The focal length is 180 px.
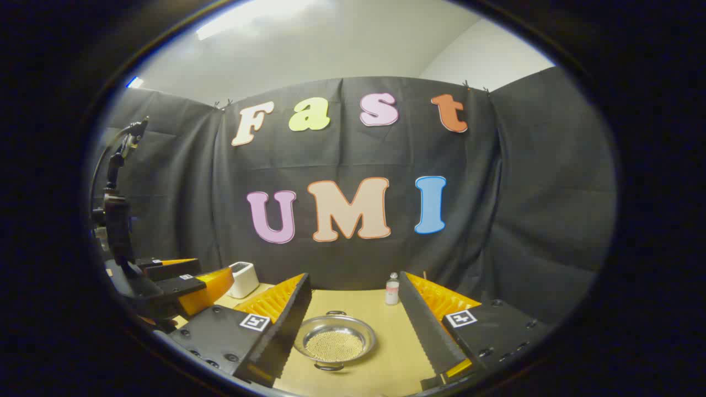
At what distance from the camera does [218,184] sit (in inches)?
32.74

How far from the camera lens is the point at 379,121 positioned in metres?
0.782

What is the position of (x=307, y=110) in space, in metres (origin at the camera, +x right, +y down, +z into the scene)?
(-0.247, -0.564, 0.801)

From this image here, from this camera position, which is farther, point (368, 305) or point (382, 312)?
point (368, 305)

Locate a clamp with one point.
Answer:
[116, 214]

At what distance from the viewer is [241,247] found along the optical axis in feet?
2.721

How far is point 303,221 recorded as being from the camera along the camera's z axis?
2.638 ft

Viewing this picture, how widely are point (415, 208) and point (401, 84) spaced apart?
0.788 meters

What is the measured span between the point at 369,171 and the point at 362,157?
81 mm

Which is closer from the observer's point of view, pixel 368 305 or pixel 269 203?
pixel 368 305

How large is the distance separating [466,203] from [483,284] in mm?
544

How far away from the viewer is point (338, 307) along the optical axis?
26.38 inches

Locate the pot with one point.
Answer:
(335,340)

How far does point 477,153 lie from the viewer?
72.8 cm

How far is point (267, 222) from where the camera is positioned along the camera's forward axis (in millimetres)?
817

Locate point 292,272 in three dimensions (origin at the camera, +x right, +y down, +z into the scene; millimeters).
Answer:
(-321, 413, 826)

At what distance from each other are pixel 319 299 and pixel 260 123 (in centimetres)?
112.3

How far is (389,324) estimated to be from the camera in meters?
0.523
